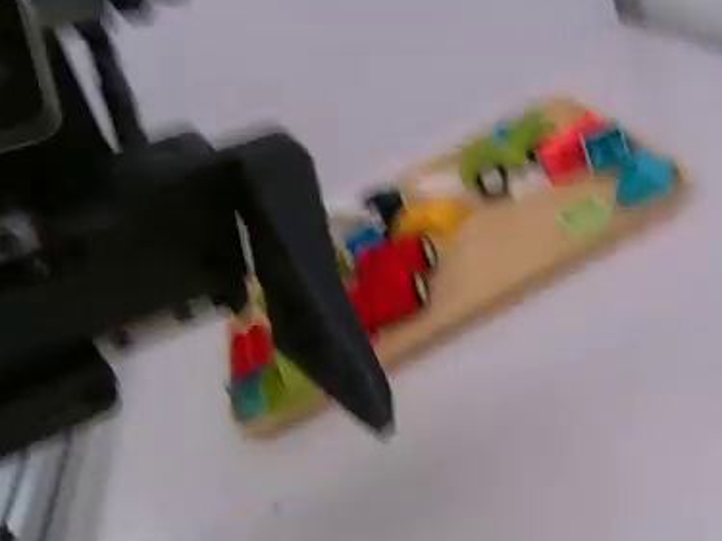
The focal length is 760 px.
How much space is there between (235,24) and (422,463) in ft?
1.718

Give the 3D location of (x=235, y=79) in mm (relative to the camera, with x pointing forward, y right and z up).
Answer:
(809, -126, 193)

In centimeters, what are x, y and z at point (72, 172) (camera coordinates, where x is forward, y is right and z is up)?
(20.0, -7.2, 2.4)

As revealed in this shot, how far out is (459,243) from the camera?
620mm

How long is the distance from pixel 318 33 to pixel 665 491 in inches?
23.93

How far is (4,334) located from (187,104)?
2.122 ft

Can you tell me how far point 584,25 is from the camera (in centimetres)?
84.1

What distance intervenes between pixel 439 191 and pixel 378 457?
300mm

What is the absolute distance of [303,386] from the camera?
0.536m

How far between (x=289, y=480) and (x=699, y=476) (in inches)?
10.20

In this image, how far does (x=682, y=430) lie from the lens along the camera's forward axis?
0.364 m

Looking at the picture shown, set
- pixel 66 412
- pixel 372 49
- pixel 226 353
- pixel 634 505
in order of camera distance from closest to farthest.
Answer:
1. pixel 66 412
2. pixel 634 505
3. pixel 226 353
4. pixel 372 49

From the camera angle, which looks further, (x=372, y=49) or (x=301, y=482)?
(x=372, y=49)

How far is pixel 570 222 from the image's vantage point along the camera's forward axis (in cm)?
53.0

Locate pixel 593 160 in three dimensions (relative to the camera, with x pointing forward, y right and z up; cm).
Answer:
(59.5, 18.5, 8.7)

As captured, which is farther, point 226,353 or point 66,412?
point 226,353

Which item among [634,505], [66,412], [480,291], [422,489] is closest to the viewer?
[66,412]

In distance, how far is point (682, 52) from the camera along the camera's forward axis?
2.323 ft

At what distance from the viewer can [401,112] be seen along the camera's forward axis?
0.851 m

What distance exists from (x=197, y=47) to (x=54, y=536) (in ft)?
1.573

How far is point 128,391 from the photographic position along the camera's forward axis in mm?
708

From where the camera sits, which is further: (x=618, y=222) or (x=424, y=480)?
(x=618, y=222)

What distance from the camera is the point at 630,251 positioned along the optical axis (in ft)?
1.648
